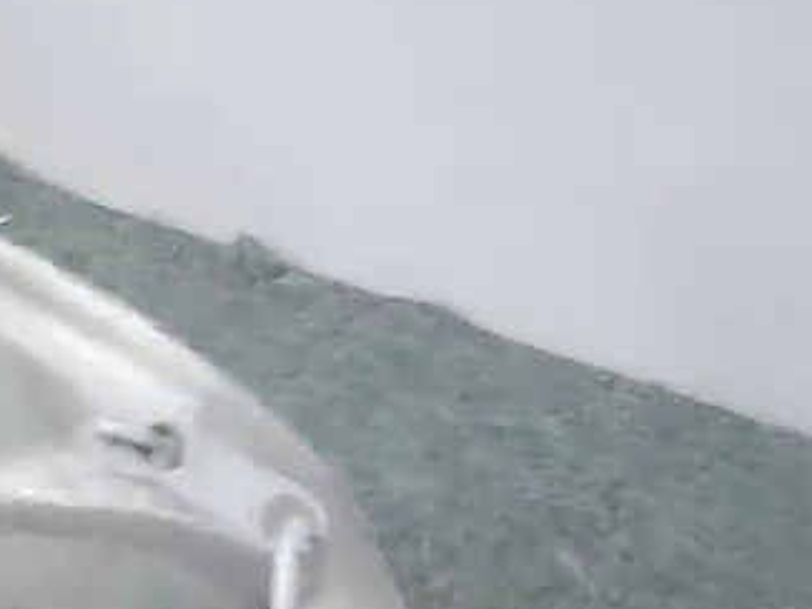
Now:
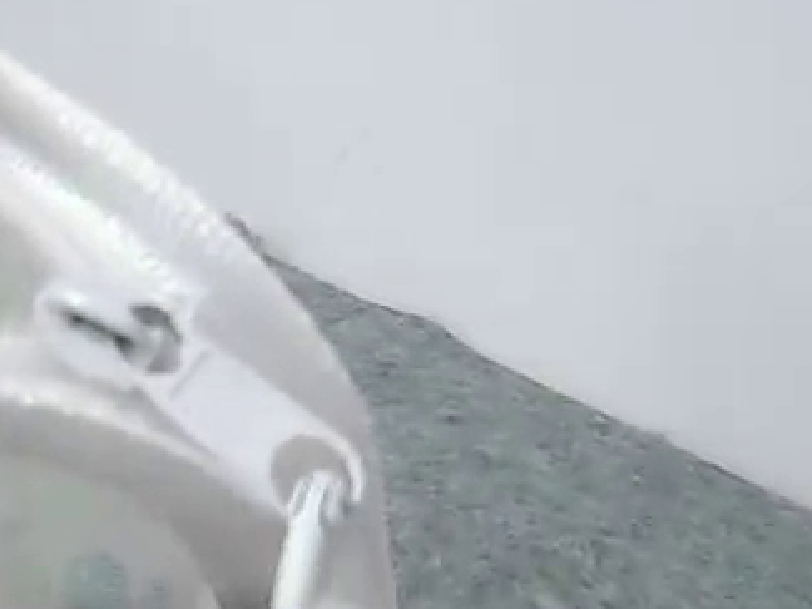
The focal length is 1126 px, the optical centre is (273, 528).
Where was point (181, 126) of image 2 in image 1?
[188, 157]
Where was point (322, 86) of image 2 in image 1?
[310, 107]
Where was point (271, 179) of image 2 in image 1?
[276, 195]
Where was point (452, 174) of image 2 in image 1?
[438, 171]
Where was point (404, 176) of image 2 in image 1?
[396, 179]
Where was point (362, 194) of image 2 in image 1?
[359, 199]
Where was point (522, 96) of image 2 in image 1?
[491, 95]
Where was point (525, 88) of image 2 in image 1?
[492, 88]
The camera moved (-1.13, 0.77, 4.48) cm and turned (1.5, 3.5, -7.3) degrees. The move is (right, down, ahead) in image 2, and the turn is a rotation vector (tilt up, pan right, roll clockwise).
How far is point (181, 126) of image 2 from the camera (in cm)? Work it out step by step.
Match in image 1: (188, 157)
Lens distortion: small
With the camera's turn undone = (188, 157) rotated by (-1.5, -3.5, 7.3) degrees = (166, 175)
Parallax in y = 175 − 126 = 49 px
Pixels from centre = 175 − 528 = -353 px
Depth = (focal length × move down − pixels from centre × move ahead) / parallax = (1126 × 0.77 − (-353) × 4.48) / 49 = (867.02 − (-1581.44)) / 49 = 2448.46 / 49 = 50.0 cm
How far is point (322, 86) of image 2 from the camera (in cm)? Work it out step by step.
Match in image 1: (310, 107)
Lens distortion: small
With the camera's turn undone = (310, 107) rotated by (-1.5, -3.5, 7.3) degrees = (292, 144)
Parallax in y = 144 − 86 = 58 px
Pixels from centre = 144 − 528 = -384 px
Depth = (focal length × move down − pixels from centre × move ahead) / parallax = (1126 × 0.77 − (-384) × 4.48) / 58 = (867.02 − (-1720.32)) / 58 = 2587.34 / 58 = 44.6 cm
